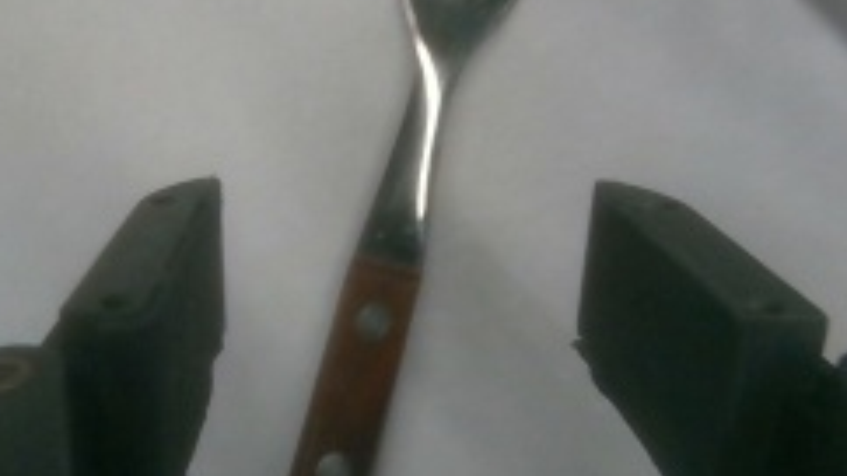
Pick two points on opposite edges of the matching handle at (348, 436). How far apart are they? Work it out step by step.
True size ≈ 1.3 cm
Opposite edges: (306, 426), (374, 443)
Size in pixels = √((374 - 306)² + (443 - 426)²) = 70 px
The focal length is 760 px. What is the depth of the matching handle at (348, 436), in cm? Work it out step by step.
Distance = focal length × true size / size in pixels = 760 × 1.3 / 70 = 14.1 cm
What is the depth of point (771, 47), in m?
0.15
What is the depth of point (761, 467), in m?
0.07
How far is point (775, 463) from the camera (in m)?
0.07
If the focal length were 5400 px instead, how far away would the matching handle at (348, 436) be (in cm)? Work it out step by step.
Distance = focal length × true size / size in pixels = 5400 × 1.3 / 70 = 100.3 cm
